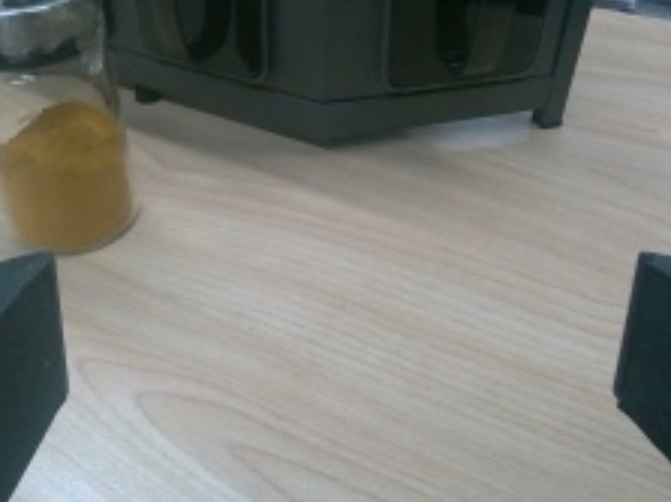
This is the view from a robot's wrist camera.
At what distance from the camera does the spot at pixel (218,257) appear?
Looks like 28.2 cm.

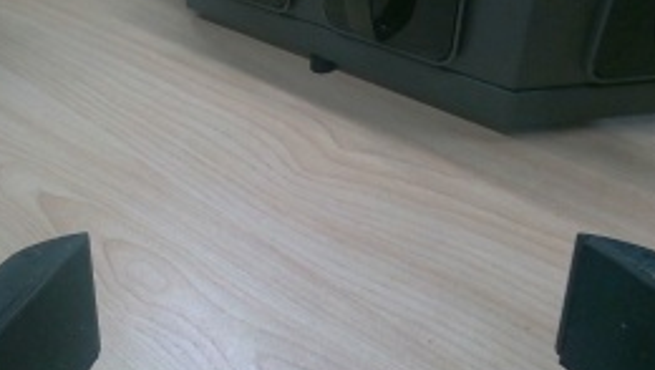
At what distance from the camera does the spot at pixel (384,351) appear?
Looks like 20.5 cm.

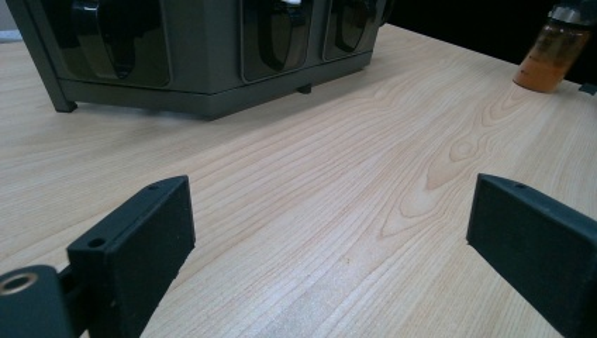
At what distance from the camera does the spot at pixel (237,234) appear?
Looks like 18.1 cm.

